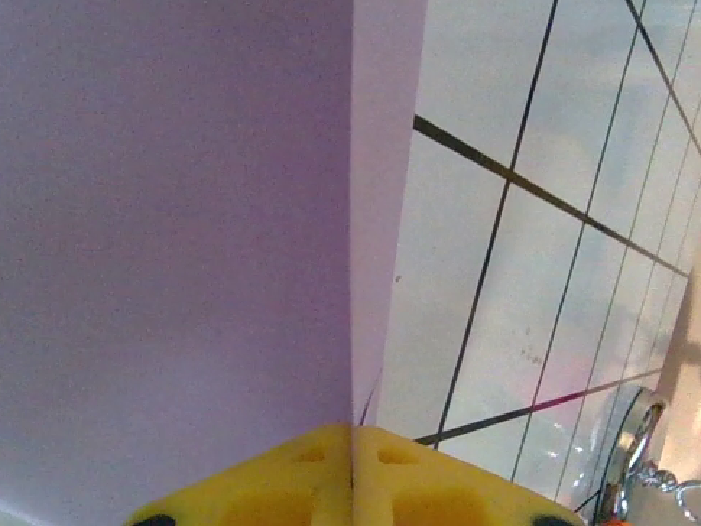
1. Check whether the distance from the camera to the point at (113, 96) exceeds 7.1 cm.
Yes
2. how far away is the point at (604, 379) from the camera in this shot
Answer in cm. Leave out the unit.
41.1
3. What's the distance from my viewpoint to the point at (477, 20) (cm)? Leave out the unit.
16.7
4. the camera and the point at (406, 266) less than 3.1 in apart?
No
